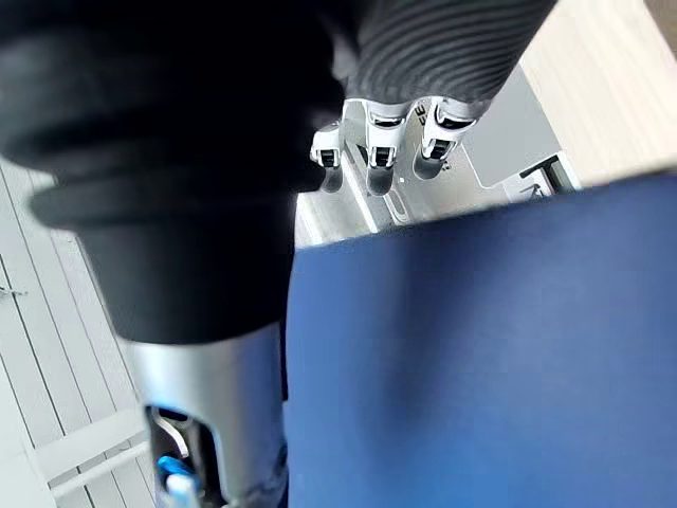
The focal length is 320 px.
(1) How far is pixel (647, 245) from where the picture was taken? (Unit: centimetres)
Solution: I'd estimate 6.6 cm.
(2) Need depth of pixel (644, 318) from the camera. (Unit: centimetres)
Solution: Roughly 6.8 cm.
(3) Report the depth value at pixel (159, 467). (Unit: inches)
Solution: Estimated at 3.1 in.
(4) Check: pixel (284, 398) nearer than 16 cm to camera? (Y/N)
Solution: Y
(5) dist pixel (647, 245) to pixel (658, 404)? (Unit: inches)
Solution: The distance is about 1.4 in.
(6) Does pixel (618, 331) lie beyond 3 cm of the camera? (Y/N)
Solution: Y
